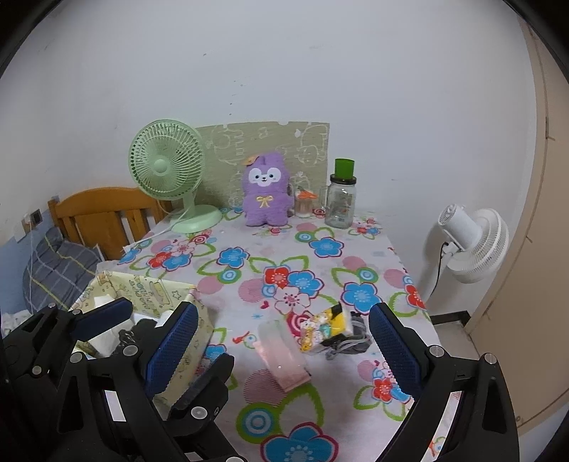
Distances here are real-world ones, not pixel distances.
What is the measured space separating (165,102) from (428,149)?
0.907 metres

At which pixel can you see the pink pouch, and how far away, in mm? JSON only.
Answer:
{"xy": [281, 355], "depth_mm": 272}

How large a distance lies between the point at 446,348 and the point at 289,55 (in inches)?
61.79

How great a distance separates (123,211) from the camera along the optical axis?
2.479ft

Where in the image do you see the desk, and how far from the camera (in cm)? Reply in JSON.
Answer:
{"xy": [285, 249], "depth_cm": 51.5}

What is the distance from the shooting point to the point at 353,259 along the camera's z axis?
474 millimetres

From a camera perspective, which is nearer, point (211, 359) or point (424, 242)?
point (211, 359)

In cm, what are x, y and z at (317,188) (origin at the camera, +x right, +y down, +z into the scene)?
(11.4, -18.0, 69.4)

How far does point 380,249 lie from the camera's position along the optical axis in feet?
1.664

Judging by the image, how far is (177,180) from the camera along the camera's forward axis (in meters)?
0.478

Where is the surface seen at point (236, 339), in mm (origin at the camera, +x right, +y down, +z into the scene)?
(-70, 144, 304)

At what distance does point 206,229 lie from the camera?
0.609 m

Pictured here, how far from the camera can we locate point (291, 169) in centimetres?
66.8

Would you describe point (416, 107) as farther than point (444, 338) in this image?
No

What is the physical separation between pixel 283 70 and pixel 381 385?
0.766 metres

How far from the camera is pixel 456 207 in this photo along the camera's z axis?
529 mm

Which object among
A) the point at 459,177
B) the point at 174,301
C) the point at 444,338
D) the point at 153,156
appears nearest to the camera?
the point at 174,301

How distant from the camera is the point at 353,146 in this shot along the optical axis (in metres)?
0.612

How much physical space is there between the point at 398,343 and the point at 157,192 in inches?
23.04
